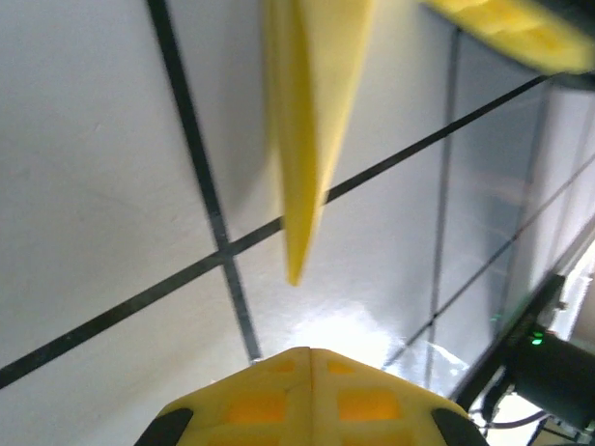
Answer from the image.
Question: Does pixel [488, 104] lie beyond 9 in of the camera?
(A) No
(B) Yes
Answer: (A)

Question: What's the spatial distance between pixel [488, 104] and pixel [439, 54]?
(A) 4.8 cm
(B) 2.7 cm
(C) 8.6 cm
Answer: (A)

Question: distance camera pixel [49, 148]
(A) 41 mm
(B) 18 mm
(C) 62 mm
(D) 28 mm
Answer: (C)

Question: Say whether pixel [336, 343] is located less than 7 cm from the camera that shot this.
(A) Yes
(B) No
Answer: (B)

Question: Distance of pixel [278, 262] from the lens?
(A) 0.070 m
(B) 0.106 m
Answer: (B)

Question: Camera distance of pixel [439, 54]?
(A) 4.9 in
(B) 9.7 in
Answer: (A)

